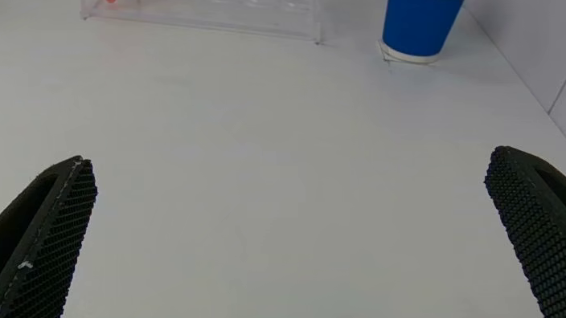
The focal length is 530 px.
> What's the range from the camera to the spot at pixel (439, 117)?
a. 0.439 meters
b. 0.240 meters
a.
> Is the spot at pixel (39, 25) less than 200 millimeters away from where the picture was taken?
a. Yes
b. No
b.
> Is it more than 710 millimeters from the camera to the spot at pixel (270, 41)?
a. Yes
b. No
b.
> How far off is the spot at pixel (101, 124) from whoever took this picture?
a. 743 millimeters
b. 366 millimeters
b.
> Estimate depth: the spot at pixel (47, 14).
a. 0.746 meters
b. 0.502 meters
b.
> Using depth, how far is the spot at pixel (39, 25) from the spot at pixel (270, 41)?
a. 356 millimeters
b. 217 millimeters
b.
